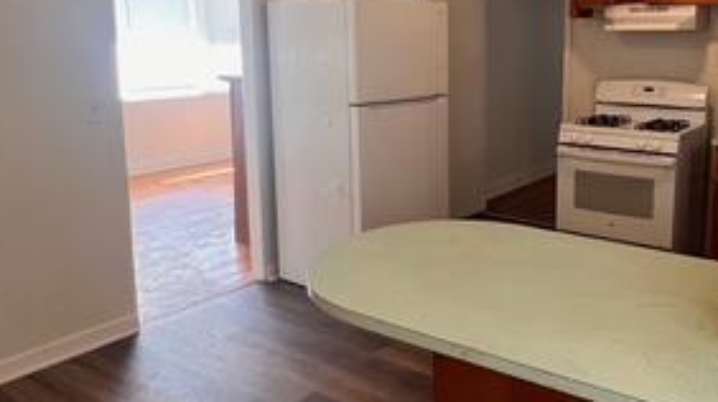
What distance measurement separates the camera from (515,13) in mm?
5625

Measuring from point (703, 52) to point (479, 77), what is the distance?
161cm

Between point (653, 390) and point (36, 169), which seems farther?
point (36, 169)

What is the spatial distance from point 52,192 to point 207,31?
460 centimetres

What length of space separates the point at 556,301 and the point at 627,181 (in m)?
2.29

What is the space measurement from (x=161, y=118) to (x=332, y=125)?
3.91 m

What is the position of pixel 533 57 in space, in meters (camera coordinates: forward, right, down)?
(5.89, 1.62, -1.33)

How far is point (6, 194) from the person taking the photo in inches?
120

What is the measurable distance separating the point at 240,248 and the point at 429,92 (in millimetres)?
1671

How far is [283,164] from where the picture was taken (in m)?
4.00

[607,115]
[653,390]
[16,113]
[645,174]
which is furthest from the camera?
[607,115]

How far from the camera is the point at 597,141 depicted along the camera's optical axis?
373cm

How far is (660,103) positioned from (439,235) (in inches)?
101

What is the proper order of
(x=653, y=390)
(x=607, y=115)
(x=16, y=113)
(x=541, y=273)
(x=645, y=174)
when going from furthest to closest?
(x=607, y=115) > (x=645, y=174) > (x=16, y=113) > (x=541, y=273) > (x=653, y=390)

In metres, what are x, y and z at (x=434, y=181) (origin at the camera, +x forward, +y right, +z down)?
(4.14, 0.49, -0.12)

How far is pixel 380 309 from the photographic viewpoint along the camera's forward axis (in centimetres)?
168

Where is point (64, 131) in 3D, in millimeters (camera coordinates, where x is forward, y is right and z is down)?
(3146, -1203, -317)

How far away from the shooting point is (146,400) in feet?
9.49

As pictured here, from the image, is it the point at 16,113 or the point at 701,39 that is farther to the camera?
the point at 701,39

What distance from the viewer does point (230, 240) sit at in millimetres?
4906

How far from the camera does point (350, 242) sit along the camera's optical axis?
2.18m

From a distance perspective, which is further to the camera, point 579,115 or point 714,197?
point 579,115

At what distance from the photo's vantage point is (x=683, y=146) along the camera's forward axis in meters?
3.55
